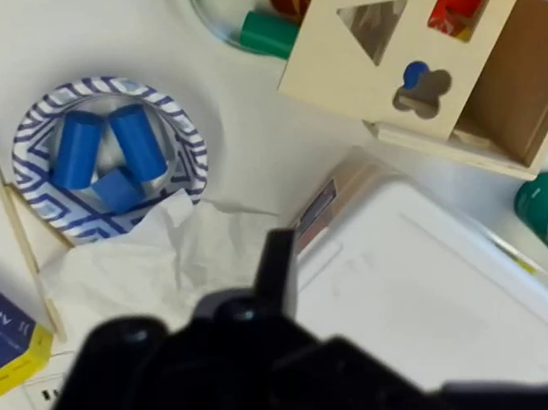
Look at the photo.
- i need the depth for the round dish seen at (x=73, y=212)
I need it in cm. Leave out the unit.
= 51.3
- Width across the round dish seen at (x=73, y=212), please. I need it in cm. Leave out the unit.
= 14.6
